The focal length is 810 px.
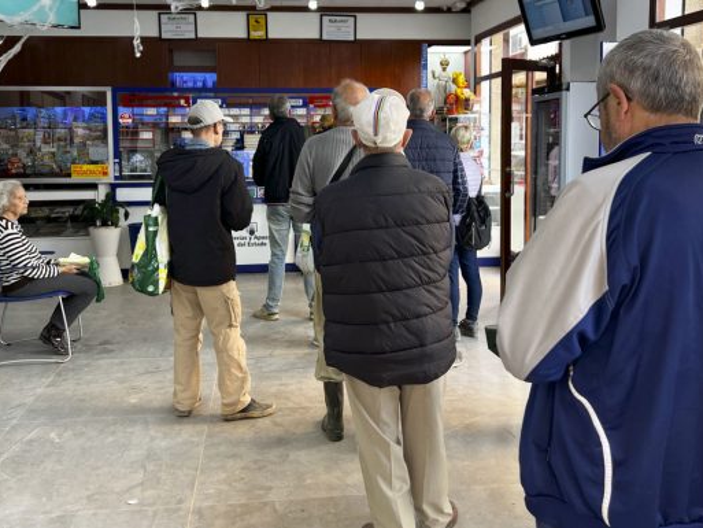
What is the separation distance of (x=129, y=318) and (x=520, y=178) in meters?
4.42

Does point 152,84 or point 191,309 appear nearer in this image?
point 191,309

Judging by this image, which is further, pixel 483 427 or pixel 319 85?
pixel 319 85

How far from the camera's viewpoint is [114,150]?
864 centimetres

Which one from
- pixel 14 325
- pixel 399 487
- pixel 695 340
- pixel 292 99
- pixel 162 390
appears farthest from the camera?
pixel 292 99

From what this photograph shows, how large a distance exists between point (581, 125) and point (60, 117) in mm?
5550

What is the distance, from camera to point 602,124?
1.56 metres

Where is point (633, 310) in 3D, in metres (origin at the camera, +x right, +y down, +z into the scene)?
(0.49, 0.08, 1.42)

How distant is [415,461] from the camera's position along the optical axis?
2770 mm

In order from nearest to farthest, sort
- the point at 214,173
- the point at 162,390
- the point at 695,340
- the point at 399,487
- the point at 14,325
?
1. the point at 695,340
2. the point at 399,487
3. the point at 214,173
4. the point at 162,390
5. the point at 14,325

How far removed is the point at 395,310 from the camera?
2.50 meters

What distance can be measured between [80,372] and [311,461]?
7.18 ft

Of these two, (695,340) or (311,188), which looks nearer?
(695,340)

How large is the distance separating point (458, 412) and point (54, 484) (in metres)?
2.06

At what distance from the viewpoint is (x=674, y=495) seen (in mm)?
1471

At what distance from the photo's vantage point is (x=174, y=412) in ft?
14.3

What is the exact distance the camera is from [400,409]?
279cm

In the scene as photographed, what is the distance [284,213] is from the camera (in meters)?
6.74

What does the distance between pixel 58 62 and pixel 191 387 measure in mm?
6235

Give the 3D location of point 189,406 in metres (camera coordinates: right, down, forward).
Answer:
(-0.86, 0.76, 4.29)

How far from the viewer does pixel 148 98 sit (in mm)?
8765

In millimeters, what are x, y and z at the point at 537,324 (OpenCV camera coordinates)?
(340, 110, 1481)

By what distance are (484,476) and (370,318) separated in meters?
1.37
